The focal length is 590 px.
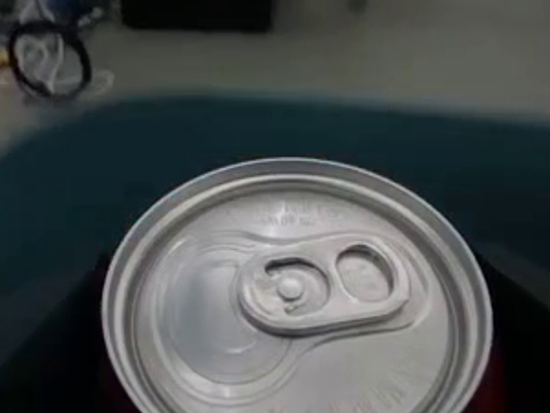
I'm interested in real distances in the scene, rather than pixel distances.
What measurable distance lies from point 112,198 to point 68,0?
2.30 meters

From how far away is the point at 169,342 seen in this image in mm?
80

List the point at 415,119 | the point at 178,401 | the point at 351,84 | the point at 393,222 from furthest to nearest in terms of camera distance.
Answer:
the point at 351,84, the point at 415,119, the point at 393,222, the point at 178,401

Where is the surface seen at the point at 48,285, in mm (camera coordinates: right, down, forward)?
(-32, 11, 83)

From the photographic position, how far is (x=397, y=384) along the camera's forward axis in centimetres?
7.7

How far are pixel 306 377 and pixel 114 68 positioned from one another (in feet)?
6.94

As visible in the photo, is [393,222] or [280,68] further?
[280,68]

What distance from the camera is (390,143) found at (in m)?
0.16

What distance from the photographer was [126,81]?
198.2cm

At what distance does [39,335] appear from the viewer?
6.9 centimetres

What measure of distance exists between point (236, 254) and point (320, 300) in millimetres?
14

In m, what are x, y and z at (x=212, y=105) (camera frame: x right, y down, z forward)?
(-0.017, -0.028, 0.162)

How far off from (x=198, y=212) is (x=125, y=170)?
3.09 inches

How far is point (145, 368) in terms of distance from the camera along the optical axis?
7.7 centimetres

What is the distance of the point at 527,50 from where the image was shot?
2.16 m

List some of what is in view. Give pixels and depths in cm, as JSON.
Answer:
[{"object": "red soda can", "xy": [295, 324], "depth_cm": 8.1}]

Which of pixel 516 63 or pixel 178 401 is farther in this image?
pixel 516 63

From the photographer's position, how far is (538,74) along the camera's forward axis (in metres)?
2.03
